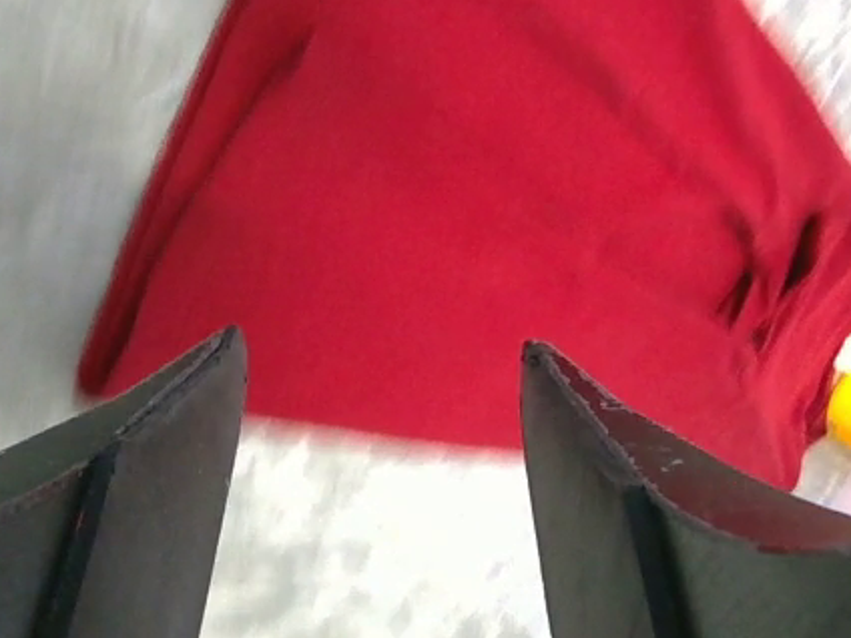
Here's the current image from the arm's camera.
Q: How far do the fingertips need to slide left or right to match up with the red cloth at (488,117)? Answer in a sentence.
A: In the left-right direction, the red cloth at (488,117) is displaced from the claw by 3 centimetres right.
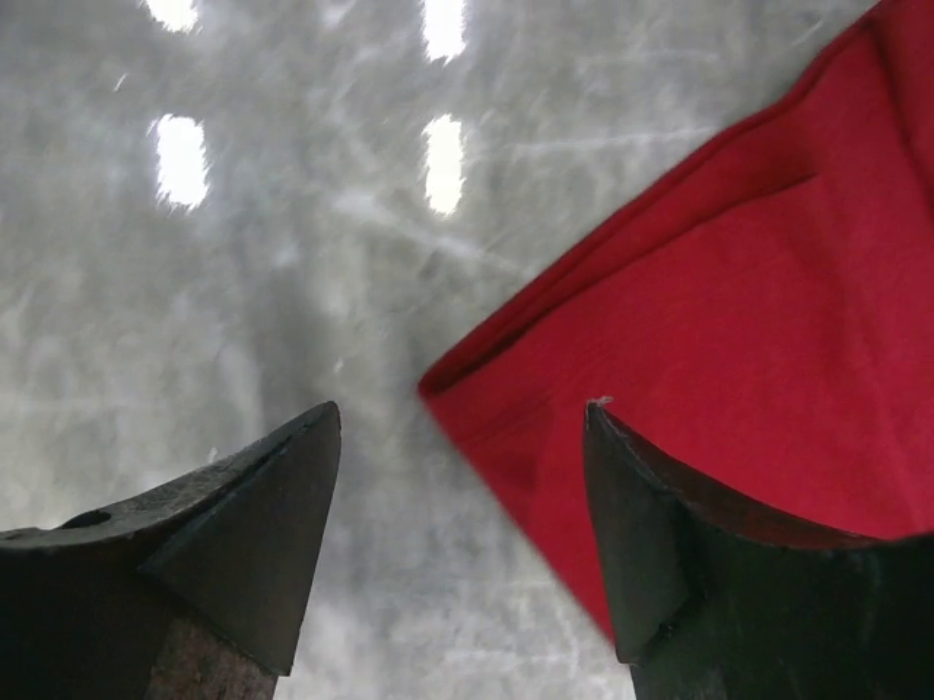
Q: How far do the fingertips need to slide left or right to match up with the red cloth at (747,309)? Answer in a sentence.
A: In the left-right direction, the red cloth at (747,309) is displaced from the claw by 10 centimetres right.
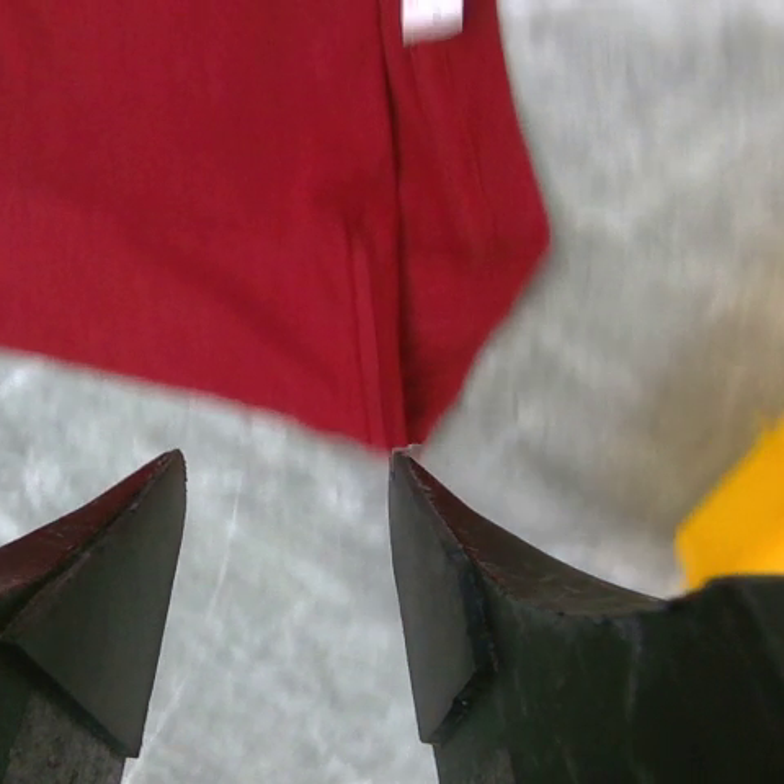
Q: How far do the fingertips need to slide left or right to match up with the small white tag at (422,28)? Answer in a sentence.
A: In the left-right direction, the small white tag at (422,28) is displaced from the claw by 4 centimetres right.
